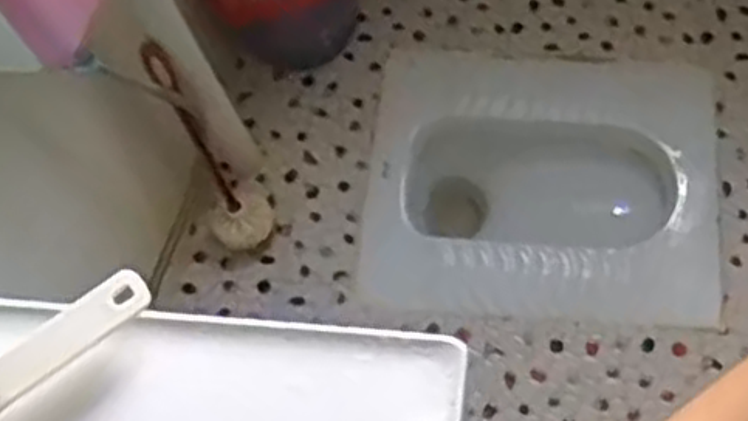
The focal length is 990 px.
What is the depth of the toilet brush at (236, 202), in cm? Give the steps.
Opposite edges: (139, 50), (270, 237)
Physical size parallel to the image plane ≈ 28.6 cm
Apparent size = sqrt((270 - 139)^2 + (237 - 50)^2) = 228 px
Distance = focal length * physical size / apparent size = 990 * 28.6 / 228 = 124.2 cm
